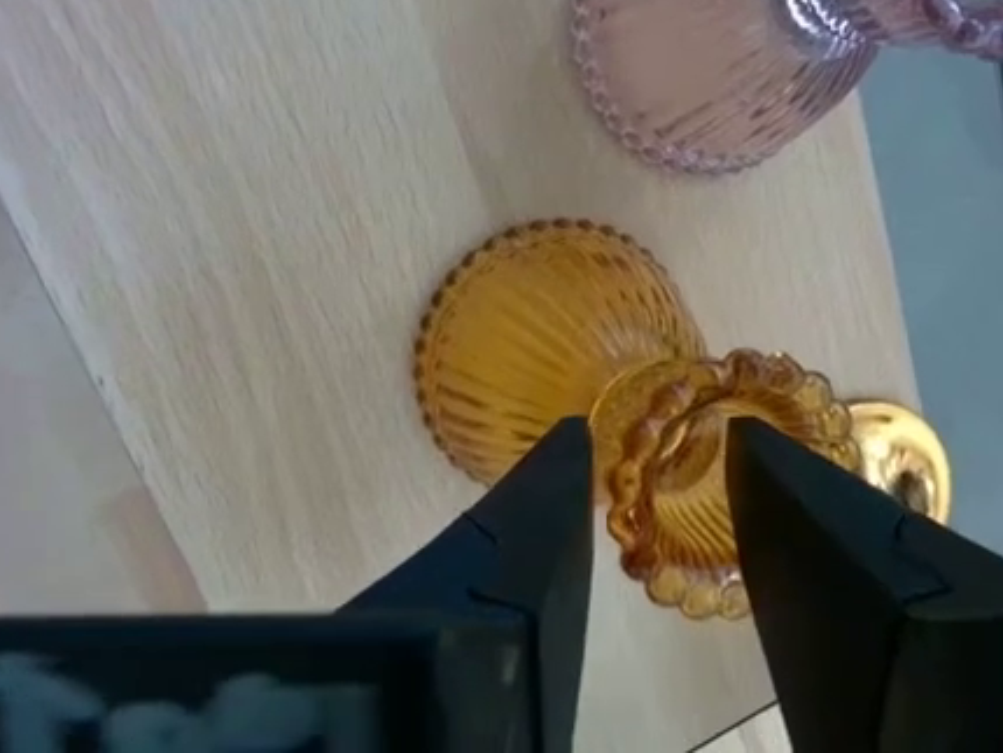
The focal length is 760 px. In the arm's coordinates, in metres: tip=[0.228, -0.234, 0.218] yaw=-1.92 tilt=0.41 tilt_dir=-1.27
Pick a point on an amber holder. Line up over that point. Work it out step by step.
Amber holder: at (556, 336)
Where the gripper would land: (668, 451)
Error right in the picture ≈ -0.002 m
Error up in the picture ≈ 0.010 m
Picture right, in the arm's axes = (cos(yaw), sin(yaw)) = (cos(-1.92), sin(-1.92)) = (-0.342, -0.940)
Picture up, in the arm's axes = (-sin(yaw), cos(yaw)) = (0.940, -0.342)
Move = error right × picture right + error up × picture up = -0.002 × (-0.342, -0.940) + 0.010 × (0.940, -0.342) = (0.010, -0.002) m
Goal = tip + move = (0.228, -0.234) + (0.010, -0.002) = (0.238, -0.236) m
Distance to move = √(0.010² + (-0.002)²) = 0.010 m
Lined up already (within 0.02 m)? 0.010 < 0.02, so yes
